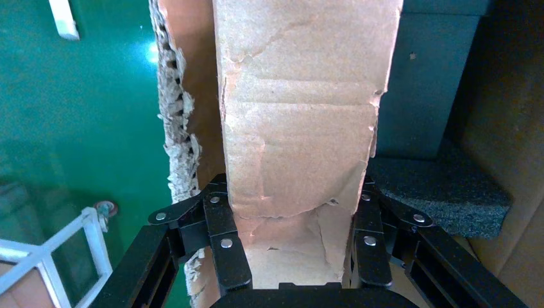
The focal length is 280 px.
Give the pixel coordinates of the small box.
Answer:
(302, 115)

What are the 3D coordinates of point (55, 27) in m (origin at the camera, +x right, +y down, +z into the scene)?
(-0.765, -0.459, 0.974)

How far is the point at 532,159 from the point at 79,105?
137.0 cm

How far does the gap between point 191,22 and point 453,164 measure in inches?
13.91

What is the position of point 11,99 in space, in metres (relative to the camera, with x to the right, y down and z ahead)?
(-1.115, -0.248, 1.181)

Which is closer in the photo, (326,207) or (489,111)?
(326,207)

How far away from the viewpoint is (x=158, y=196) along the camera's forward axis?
1.316m

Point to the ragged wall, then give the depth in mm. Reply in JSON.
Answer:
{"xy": [177, 128], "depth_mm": 140}

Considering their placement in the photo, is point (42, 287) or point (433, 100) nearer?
point (433, 100)

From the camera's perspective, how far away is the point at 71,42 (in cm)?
99.4

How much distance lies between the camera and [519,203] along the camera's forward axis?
27.6cm

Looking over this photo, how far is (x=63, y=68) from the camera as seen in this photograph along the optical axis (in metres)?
1.054

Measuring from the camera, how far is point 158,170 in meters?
1.229

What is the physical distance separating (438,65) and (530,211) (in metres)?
0.173

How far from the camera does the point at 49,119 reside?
1.200 meters

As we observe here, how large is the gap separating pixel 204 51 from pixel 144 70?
3.272 feet

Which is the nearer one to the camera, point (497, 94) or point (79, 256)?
point (497, 94)

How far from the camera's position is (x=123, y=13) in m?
0.903

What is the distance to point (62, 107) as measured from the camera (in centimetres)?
115.2
